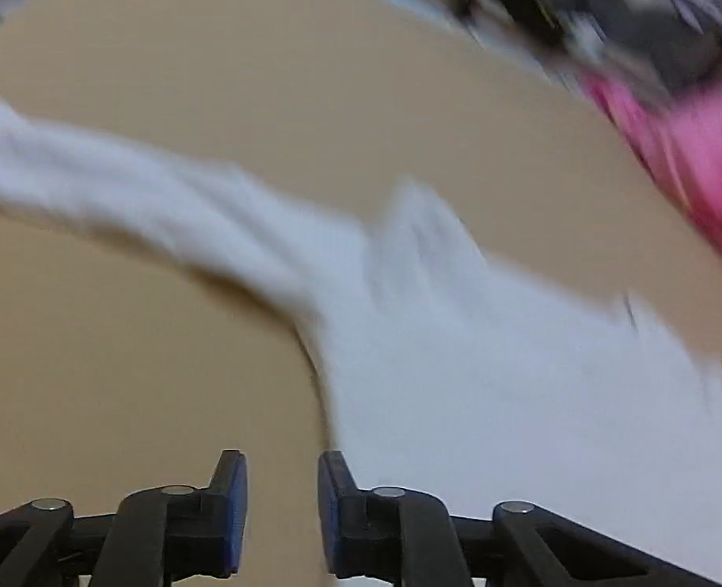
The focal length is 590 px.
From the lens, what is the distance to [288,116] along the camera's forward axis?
0.65 metres

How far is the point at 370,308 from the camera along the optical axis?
1.459 ft

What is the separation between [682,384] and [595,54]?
1.85 m

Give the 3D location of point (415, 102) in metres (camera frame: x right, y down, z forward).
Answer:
(0.086, -0.288, 0.863)

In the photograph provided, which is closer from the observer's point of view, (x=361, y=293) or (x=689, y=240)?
(x=361, y=293)

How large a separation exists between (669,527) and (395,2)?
4.559 ft

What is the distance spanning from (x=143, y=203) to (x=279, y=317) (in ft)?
0.45

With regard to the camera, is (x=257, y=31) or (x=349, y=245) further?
(x=257, y=31)

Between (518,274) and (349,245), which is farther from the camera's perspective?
(518,274)

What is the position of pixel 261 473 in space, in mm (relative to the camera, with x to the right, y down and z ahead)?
(-54, 100, 314)

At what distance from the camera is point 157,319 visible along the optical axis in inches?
14.24

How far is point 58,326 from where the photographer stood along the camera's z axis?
323mm

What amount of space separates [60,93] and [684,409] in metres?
0.72

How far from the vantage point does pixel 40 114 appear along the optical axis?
47.3 centimetres

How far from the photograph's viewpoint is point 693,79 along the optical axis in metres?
2.08

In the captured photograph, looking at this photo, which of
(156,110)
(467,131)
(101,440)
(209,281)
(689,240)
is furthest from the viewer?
(689,240)

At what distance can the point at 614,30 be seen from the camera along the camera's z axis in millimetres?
2003

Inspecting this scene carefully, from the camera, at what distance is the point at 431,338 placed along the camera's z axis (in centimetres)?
45.1

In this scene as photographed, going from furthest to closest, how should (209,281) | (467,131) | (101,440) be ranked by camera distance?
(467,131) > (209,281) > (101,440)

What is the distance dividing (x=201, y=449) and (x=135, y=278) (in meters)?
0.14

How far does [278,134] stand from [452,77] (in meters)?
0.58

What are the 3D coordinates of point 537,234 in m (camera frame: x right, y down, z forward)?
(0.218, -0.074, 0.706)

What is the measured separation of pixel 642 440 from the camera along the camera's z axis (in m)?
0.49
